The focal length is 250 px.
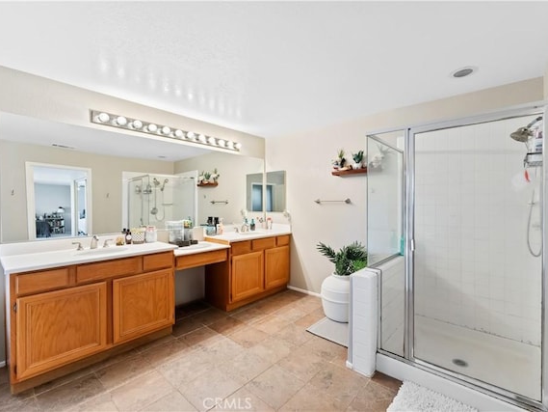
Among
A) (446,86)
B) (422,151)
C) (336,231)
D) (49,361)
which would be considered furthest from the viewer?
(336,231)

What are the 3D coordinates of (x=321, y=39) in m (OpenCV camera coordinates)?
(0.30, -1.04, 1.59)

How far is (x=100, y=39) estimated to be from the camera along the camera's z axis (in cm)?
161

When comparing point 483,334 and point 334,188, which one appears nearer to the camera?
point 483,334

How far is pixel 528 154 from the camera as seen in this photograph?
1.97 metres

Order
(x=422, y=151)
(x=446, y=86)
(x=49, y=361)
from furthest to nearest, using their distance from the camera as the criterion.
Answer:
(x=422, y=151) > (x=446, y=86) > (x=49, y=361)

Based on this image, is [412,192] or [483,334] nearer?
[412,192]

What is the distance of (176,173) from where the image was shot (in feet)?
9.87

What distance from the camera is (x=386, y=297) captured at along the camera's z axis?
6.72 ft

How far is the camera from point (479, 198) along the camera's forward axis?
2413 millimetres

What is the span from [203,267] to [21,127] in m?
2.19

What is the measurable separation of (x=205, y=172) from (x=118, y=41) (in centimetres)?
175

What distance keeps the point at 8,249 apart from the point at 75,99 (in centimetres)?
131

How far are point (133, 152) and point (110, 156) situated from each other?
0.21 metres

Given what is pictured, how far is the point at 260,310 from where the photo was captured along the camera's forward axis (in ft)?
9.98

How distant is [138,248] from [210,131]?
5.53 ft

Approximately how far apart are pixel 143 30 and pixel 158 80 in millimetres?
635

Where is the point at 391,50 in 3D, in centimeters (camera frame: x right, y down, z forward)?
(80, -105, 170)

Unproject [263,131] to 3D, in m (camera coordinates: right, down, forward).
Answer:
(-0.15, -1.06, 3.66)

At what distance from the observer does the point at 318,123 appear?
3.26 meters

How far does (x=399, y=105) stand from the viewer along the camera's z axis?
8.78 ft

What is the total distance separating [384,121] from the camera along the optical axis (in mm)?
2843
